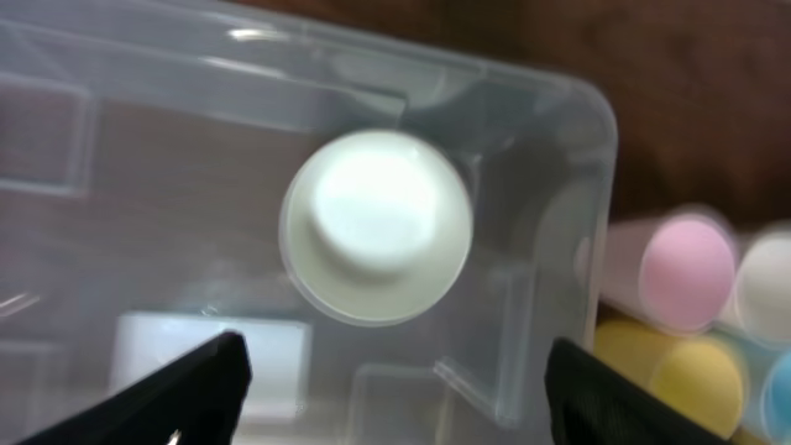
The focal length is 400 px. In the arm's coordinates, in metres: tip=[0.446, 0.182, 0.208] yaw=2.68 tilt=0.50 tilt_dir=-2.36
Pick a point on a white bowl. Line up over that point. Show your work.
White bowl: pixel (377, 210)
Where the gripper would land: (346, 281)
Gap right in the image ≈ 0.022 m
Gap up in the image ≈ 0.050 m
Image right, in the arm's axes = (cos(yaw), sin(yaw)) = (cos(2.68), sin(2.68)) = (-0.895, 0.445)
Image up, in the arm's axes = (-sin(yaw), cos(yaw)) = (-0.445, -0.895)
Move = gap right · image right + gap up · image up = 0.022 · (-0.895, 0.445) + 0.050 · (-0.445, -0.895) = (-0.042, -0.035) m
Target = tip + move = (0.446, 0.182) + (-0.042, -0.035) = (0.404, 0.147) m
Distance to move = √((-0.042)² + (-0.035)²) = 0.055 m
Lined up already (within 0.02 m)? 0.055 ≥ 0.02, so no
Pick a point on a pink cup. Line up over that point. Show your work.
Pink cup: pixel (669, 277)
Where the gripper would land: (346, 281)
Gap right in the image ≈ 0.212 m
Gap up in the image ≈ 0.005 m
Image right, in the arm's axes = (cos(yaw), sin(yaw)) = (cos(2.68), sin(2.68)) = (-0.895, 0.445)
Image up, in the arm's axes = (-sin(yaw), cos(yaw)) = (-0.445, -0.895)
Move = gap right · image right + gap up · image up = 0.212 · (-0.895, 0.445) + 0.005 · (-0.445, -0.895) = (-0.192, 0.090) m
Target = tip + move = (0.446, 0.182) + (-0.192, 0.090) = (0.254, 0.272) m
Distance to move = √((-0.192)² + 0.090²) = 0.212 m
Lined up already (within 0.02 m)? 0.212 ≥ 0.02, so no
